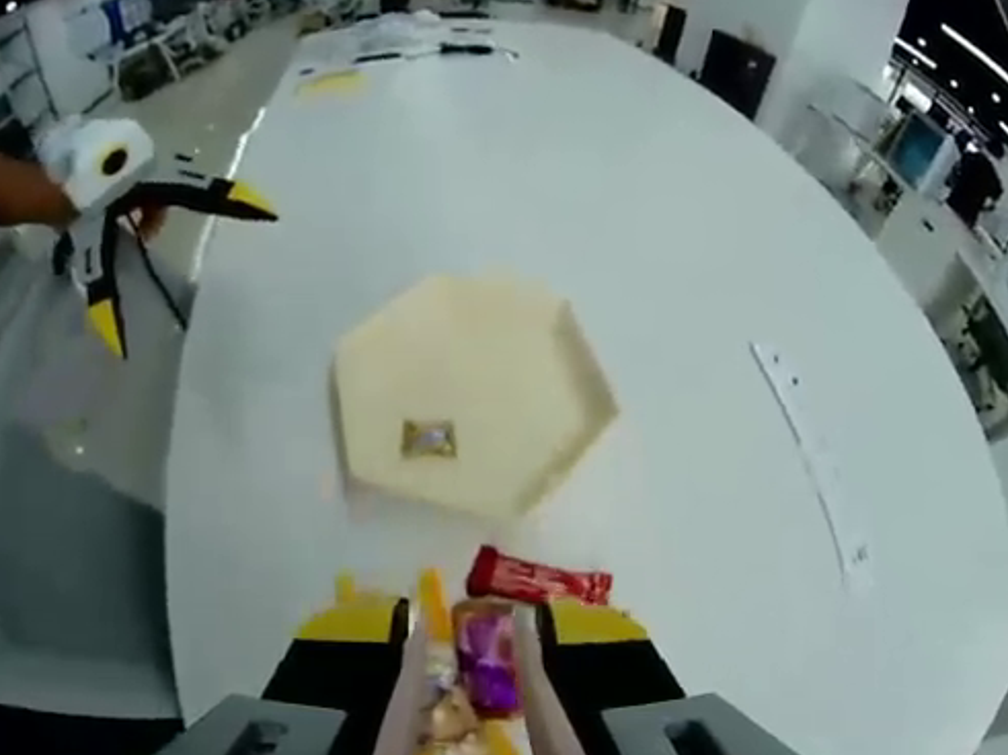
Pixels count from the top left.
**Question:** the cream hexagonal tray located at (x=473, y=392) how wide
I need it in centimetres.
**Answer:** 21.5 cm

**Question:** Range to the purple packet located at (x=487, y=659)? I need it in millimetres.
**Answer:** 240 mm

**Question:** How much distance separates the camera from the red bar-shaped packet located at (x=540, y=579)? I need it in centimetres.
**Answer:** 27.3 cm

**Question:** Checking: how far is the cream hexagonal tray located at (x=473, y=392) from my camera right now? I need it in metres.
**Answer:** 0.347 m

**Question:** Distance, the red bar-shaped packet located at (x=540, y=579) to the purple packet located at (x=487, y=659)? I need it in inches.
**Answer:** 2.6 in

